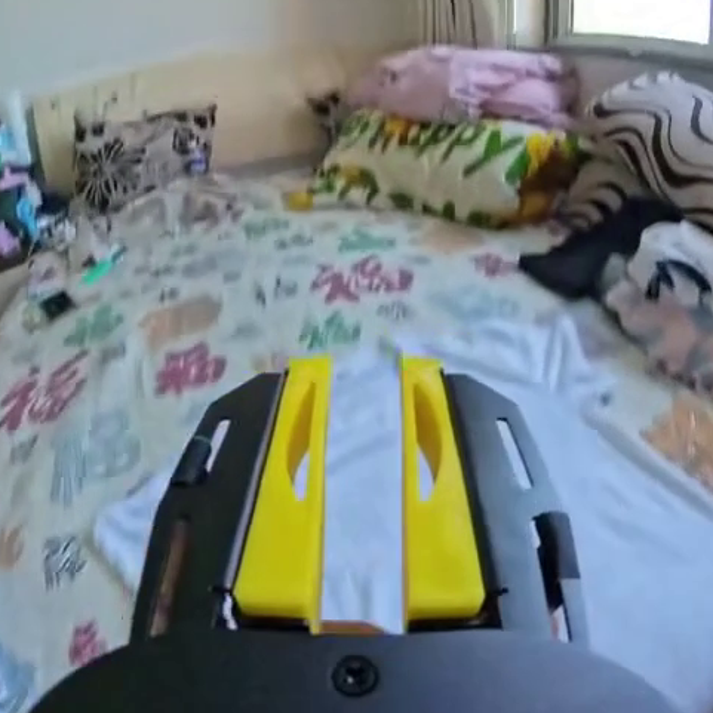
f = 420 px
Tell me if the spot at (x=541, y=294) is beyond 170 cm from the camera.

no

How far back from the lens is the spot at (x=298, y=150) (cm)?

191.2

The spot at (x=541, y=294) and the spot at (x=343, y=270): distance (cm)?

42.9

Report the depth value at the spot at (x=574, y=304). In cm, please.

74.4

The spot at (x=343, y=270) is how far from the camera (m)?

0.914

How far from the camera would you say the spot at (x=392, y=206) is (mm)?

1263

